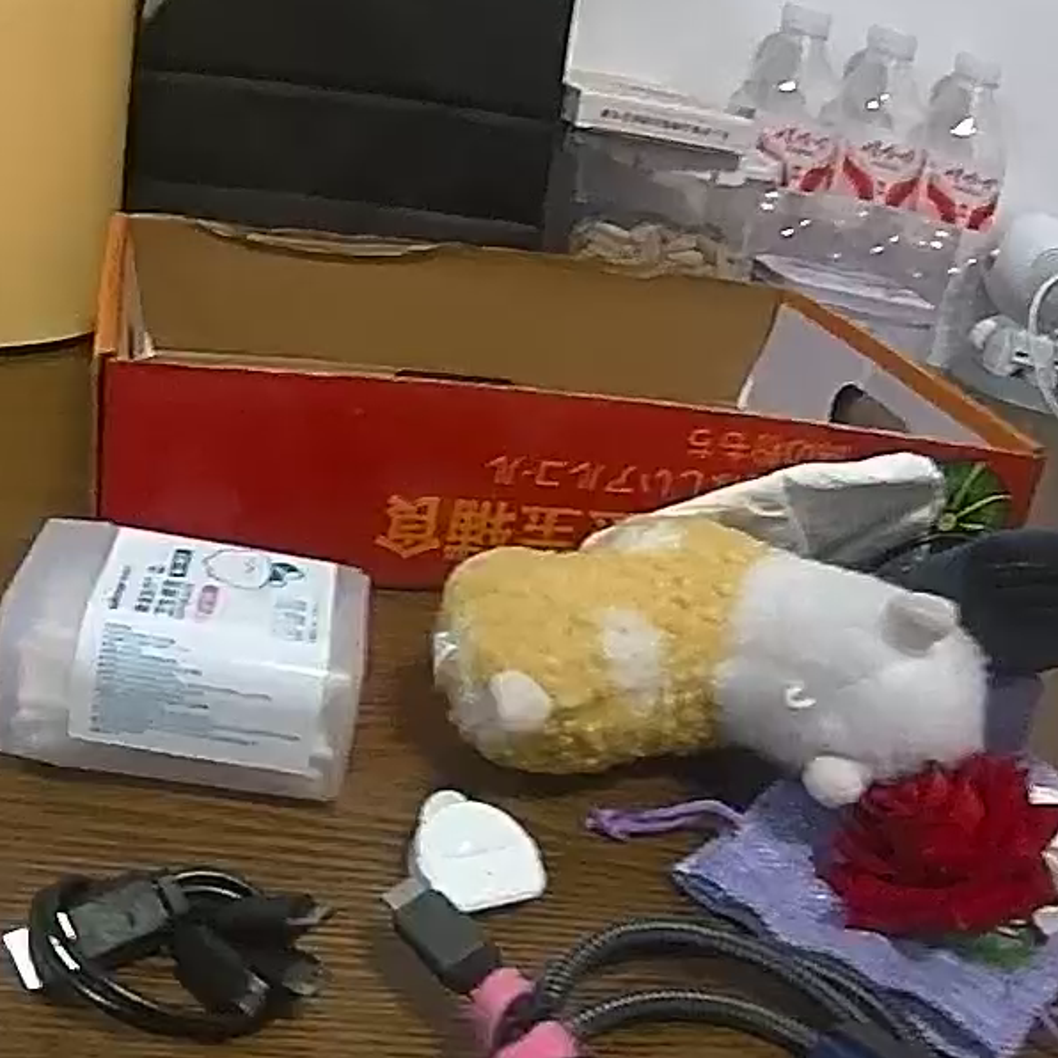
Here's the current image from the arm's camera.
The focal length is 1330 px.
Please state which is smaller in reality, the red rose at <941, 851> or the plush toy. red rose
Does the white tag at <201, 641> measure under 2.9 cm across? No
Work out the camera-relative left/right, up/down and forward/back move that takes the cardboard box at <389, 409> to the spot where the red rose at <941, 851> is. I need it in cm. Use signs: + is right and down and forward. [+11.9, +11.8, -10.9]
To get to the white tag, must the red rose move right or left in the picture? left
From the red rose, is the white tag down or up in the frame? up
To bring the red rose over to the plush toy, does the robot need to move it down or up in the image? up
